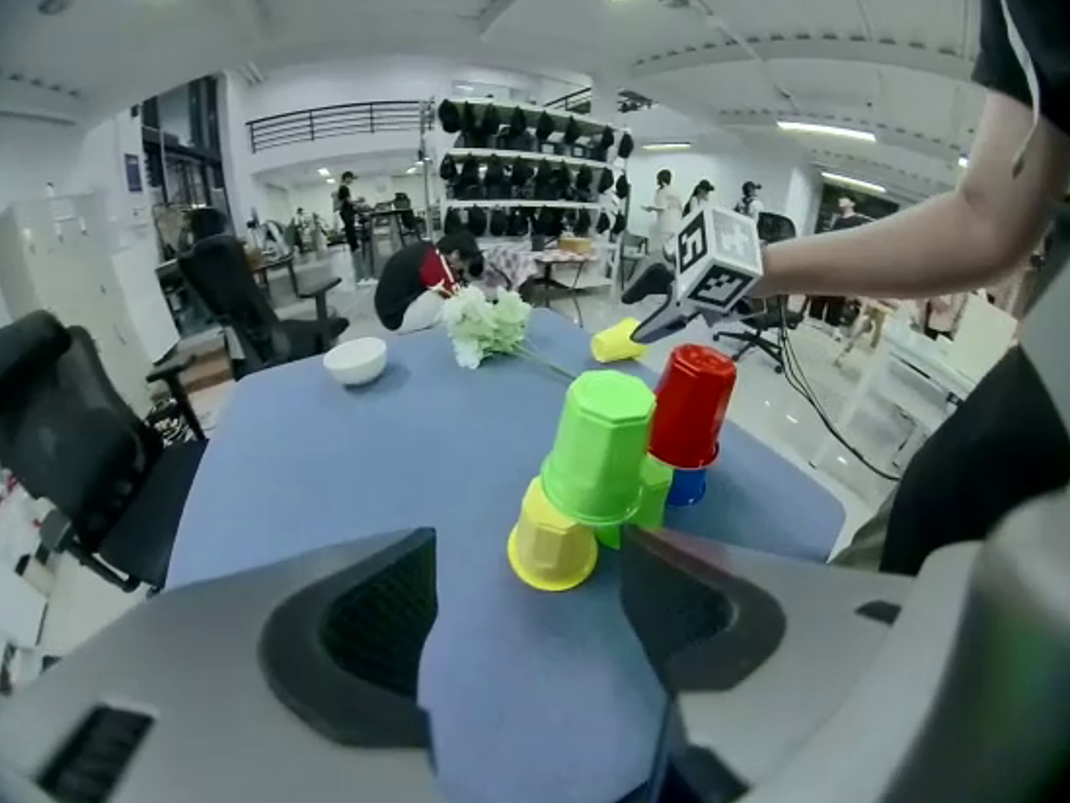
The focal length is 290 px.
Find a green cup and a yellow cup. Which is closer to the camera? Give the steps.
Green cup: pixel (589, 472), depth ≈ 16.0 cm
Yellow cup: pixel (550, 548), depth ≈ 18.2 cm
Compare the depths: 16.0 < 18.2
Closer to the camera: green cup
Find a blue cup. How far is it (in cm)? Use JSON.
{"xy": [688, 484], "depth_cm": 25.0}
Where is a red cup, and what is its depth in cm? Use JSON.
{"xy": [694, 390], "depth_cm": 18.9}
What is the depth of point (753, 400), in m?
1.667
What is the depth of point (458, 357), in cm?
48.3
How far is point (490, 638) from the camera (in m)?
0.174
